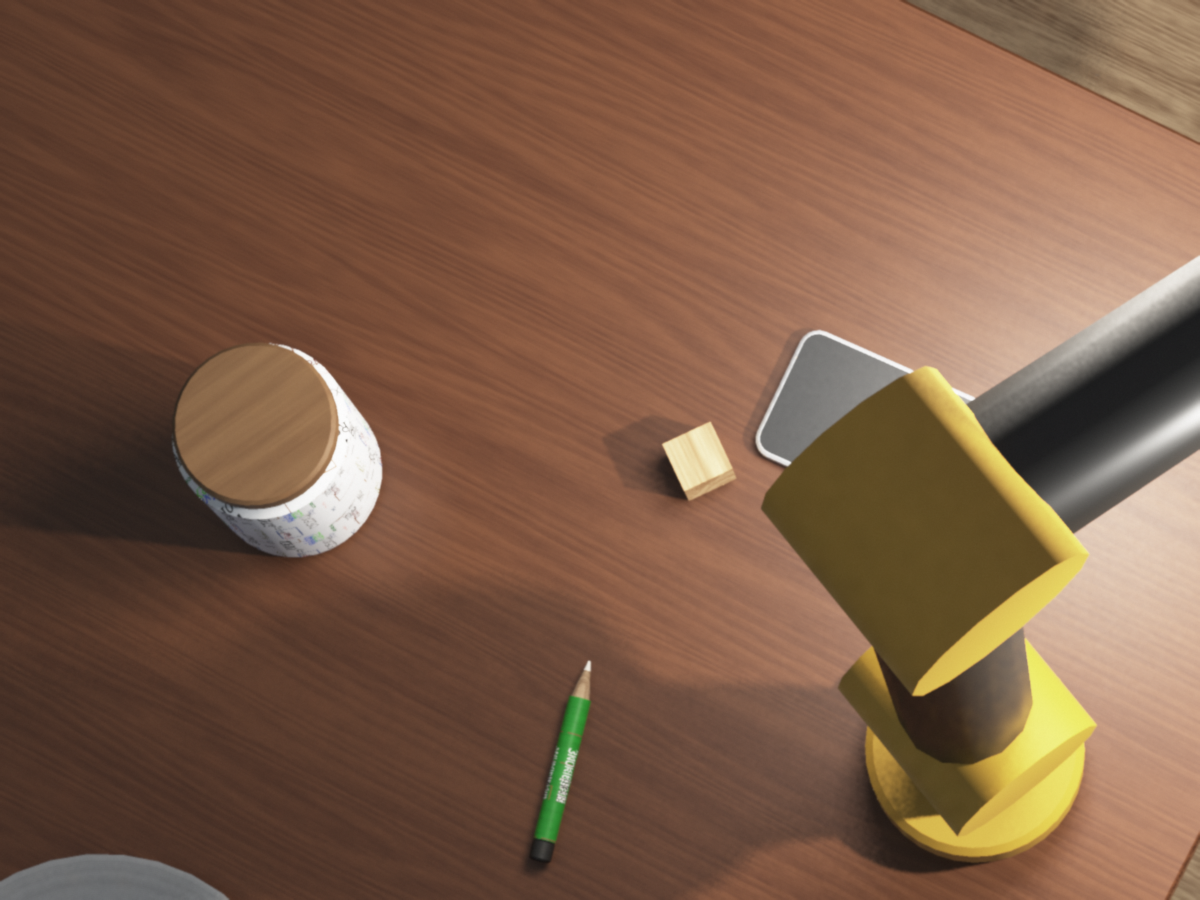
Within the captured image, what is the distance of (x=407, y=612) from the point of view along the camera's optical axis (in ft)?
7.968

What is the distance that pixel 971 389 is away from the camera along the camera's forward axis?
7.942 feet

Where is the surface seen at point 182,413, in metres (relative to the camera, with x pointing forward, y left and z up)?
(2.321, 0.208, 0.018)

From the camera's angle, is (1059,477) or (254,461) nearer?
(1059,477)

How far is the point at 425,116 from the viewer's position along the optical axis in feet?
8.137

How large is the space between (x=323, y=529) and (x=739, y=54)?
1.114 ft

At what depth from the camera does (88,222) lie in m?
2.488

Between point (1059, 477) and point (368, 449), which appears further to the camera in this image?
point (368, 449)

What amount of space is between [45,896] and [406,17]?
19.83 inches

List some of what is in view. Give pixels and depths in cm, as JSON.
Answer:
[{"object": "jar", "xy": [276, 449], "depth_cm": 231.3}, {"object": "marker", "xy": [562, 770], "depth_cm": 239.2}]

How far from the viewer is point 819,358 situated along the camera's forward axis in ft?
7.952

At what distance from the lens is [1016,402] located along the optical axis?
1752mm

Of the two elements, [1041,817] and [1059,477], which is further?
[1041,817]

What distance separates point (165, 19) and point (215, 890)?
47.3 centimetres

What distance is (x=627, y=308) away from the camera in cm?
244.8

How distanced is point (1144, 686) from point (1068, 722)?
213mm

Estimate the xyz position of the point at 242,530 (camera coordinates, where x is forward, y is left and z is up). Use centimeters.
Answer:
(237.8, 18.2, -4.1)

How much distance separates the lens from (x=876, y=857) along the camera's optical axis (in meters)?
2.378
